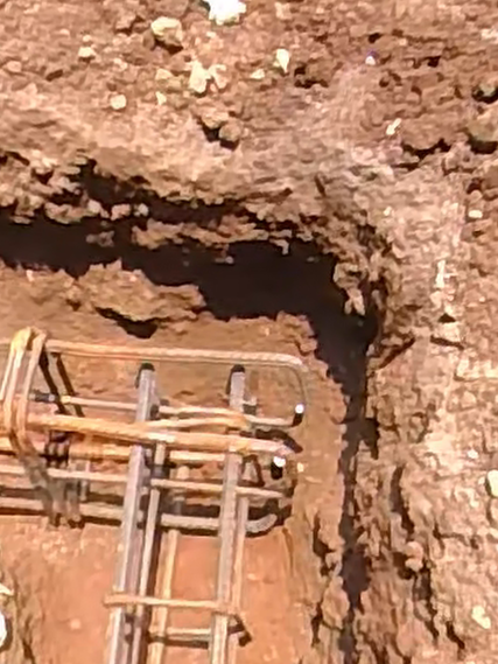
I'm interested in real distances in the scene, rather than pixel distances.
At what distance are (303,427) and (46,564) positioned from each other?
0.32 metres

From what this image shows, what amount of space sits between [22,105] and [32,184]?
77 millimetres

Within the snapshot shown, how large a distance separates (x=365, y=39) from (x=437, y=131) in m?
0.13

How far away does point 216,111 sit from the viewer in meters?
0.83

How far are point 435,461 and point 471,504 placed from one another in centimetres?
4.6

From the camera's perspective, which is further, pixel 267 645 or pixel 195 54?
pixel 267 645

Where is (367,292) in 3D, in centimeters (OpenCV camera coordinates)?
(10.9, -3.6, 83.2)

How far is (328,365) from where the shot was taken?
3.331ft

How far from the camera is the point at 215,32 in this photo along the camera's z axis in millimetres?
852

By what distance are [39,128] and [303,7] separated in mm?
271

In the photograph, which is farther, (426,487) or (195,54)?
(195,54)

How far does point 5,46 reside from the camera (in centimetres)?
86.7

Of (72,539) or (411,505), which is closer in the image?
(411,505)

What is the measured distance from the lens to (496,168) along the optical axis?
0.72 m

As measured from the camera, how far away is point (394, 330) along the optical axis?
2.466ft

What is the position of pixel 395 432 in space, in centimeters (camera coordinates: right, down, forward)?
(11.7, 8.0, 72.2)

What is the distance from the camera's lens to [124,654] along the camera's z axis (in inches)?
37.03

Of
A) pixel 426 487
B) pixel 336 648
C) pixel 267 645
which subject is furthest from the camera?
pixel 267 645

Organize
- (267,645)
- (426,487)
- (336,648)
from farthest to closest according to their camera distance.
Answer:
(267,645) > (336,648) > (426,487)

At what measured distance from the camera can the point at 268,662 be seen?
0.94 m

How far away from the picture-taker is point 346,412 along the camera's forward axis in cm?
98.6

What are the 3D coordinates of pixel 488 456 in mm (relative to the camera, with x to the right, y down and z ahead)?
(157, 82, 591)

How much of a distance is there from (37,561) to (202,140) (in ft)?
1.53
